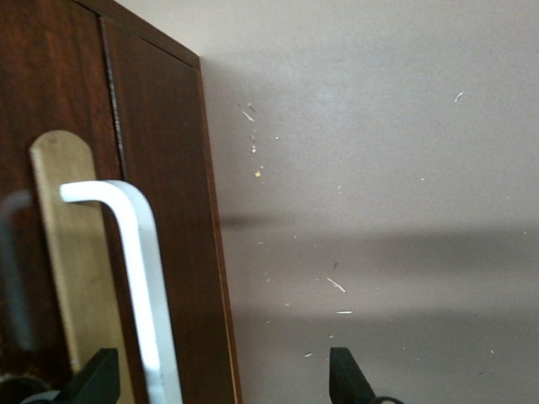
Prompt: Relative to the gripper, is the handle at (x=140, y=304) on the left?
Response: yes

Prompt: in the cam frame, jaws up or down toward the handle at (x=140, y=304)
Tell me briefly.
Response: In the gripper's camera frame, the direction toward the handle at (x=140, y=304) is up.

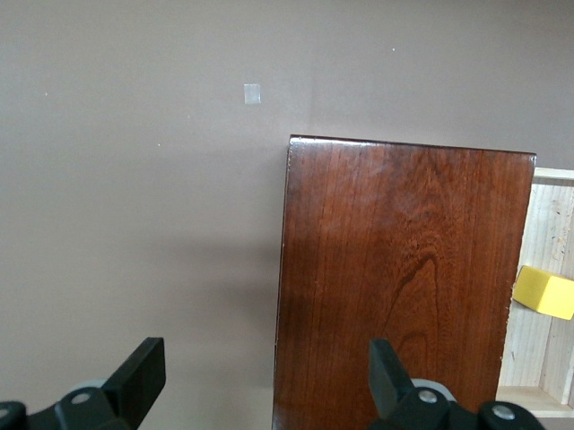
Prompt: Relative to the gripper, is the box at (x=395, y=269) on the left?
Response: no

